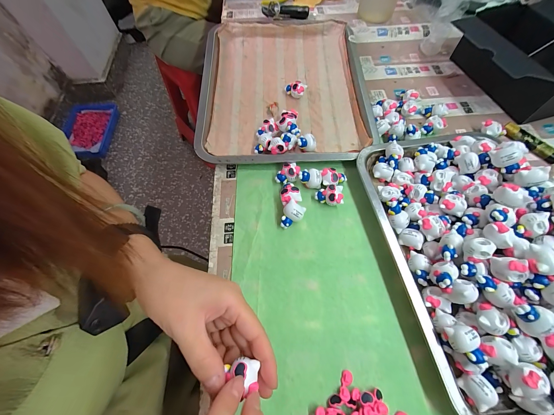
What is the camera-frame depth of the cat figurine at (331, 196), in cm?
30.7
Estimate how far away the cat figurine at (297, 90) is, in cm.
38.8
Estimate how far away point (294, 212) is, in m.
0.279
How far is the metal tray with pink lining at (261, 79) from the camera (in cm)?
39.3
